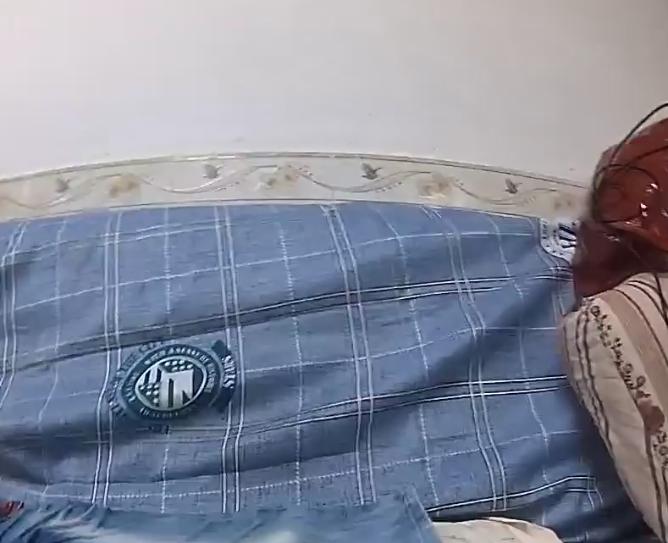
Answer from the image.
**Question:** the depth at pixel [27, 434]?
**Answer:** 20 in

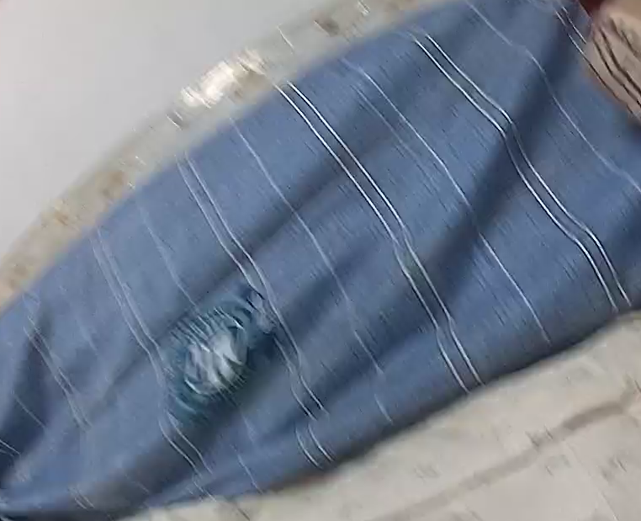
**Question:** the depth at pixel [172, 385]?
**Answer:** 22 in

